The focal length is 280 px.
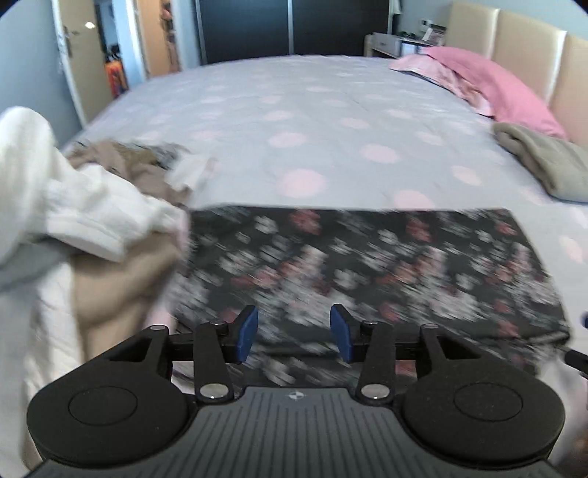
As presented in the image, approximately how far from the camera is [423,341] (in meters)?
0.086

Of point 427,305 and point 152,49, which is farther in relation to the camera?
point 152,49

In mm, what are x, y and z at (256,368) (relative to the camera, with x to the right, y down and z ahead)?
(-30, 91, 203)

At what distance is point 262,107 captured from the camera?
61.5 centimetres

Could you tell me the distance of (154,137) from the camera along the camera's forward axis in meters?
0.545

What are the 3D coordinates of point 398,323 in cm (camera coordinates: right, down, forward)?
(9.2, 6.2, 22.6)

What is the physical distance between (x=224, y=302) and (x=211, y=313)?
16 millimetres

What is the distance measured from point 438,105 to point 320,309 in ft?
2.583

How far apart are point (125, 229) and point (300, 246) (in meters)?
0.173

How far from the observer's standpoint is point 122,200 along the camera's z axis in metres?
0.234

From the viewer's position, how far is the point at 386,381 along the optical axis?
0.065 m

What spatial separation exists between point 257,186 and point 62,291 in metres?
0.293

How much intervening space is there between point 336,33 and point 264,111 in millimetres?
1706

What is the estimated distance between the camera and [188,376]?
0.211m

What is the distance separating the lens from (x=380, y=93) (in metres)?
0.705

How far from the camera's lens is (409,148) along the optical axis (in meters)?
0.474

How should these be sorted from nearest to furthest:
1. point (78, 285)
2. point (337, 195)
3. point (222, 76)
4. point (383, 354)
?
point (383, 354)
point (78, 285)
point (337, 195)
point (222, 76)

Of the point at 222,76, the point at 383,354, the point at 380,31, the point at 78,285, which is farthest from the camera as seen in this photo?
the point at 380,31

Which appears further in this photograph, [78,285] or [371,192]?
[371,192]

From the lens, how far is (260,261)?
264 mm

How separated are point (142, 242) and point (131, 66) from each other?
2.573 metres

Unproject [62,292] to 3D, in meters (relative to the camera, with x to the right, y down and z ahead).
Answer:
(-0.199, 0.034, 0.172)

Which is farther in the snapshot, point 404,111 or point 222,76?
point 222,76
